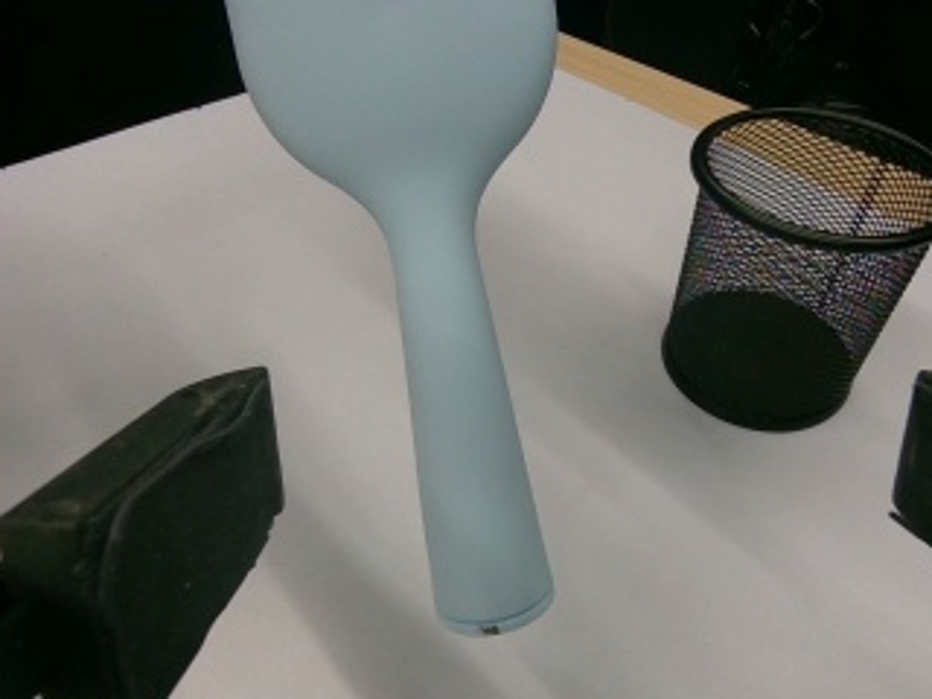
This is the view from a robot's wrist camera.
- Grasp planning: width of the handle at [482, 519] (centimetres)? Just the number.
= 2.3
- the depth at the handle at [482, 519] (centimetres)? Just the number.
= 14.9
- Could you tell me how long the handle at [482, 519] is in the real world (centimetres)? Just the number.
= 9.9
